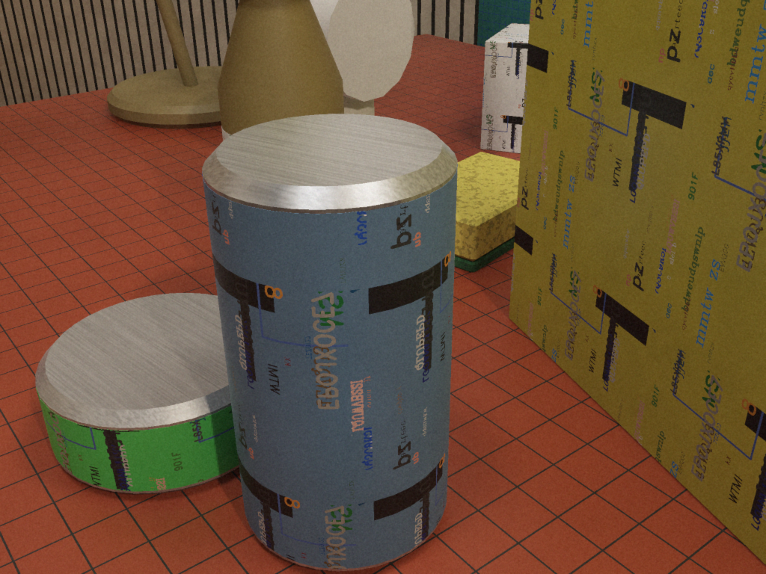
Operator: Give an estimate of the distance between the can at pixel x=141, y=396 and the spot at pixel x=488, y=165. Answer in a sentence.
Robot: The distance from the can at pixel x=141, y=396 to the spot at pixel x=488, y=165 is 27.1 centimeters.
Operator: Could you estimate how far the can at pixel x=141, y=396 is from the camera? Answer in a sentence.
Robot: Looking through the camera, the can at pixel x=141, y=396 is about 26.0 centimeters away.
Operator: How far away from the viewer does the spot at pixel x=266, y=424 sit? Answer in a sentence.
Robot: Along the camera's viewing axis, the spot at pixel x=266, y=424 is 21.7 centimeters out.
Operator: Who is nearer to the camera, the spot at pixel x=666, y=457 or the spot at pixel x=423, y=428? Answer in a sentence.
Robot: Comparing the spot at pixel x=666, y=457 with the spot at pixel x=423, y=428, the nearer to the camera is the spot at pixel x=423, y=428.
Operator: How far does the camera sit from the spot at pixel x=246, y=261? Answer in a sentence.
Robot: The image puts the spot at pixel x=246, y=261 at a depth of 19.5 centimeters.
Operator: For the log: distance between the spot at pixel x=246, y=261 and the spot at pixel x=423, y=428? Answer in a sentence.
Robot: The actual distance between the spot at pixel x=246, y=261 and the spot at pixel x=423, y=428 is close to 7.0 centimeters.
Operator: Check if the spot at pixel x=488, y=165 is closer to camera than the spot at pixel x=206, y=394.
Robot: No
Operator: How far off is the spot at pixel x=561, y=528 from whoever took this picture? Answer in a sentence.
Robot: The distance between the camera and the spot at pixel x=561, y=528 comes out to 25.5 centimeters.
